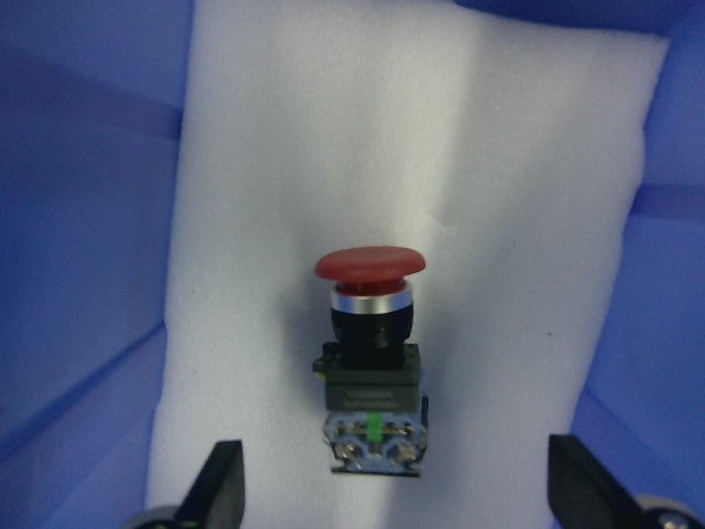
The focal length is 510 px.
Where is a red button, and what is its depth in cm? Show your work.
Position in the image: (368, 270)
Opposite edges: (315, 270), (420, 270)
Apparent size = 420 - 315 = 105 px
Real size: about 3.6 cm
Depth = focal length * real size / apparent size = 510 * 3.6 / 105 = 17.5 cm
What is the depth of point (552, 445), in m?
0.142
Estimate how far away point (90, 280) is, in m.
0.143
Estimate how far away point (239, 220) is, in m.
0.197
